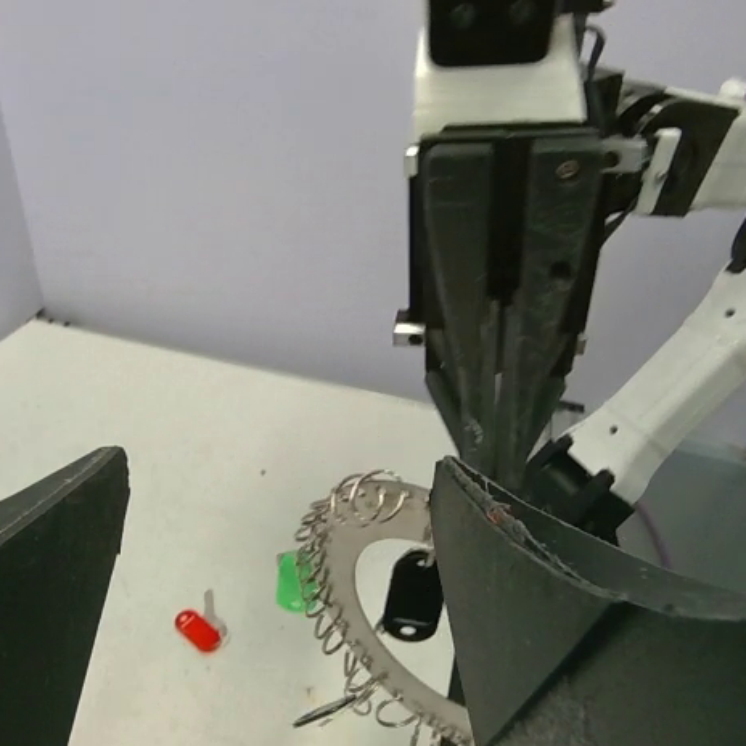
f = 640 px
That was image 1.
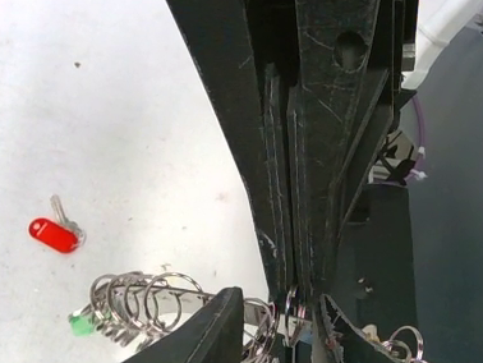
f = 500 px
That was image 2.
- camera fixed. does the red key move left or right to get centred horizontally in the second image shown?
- Right.
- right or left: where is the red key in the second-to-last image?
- Left.
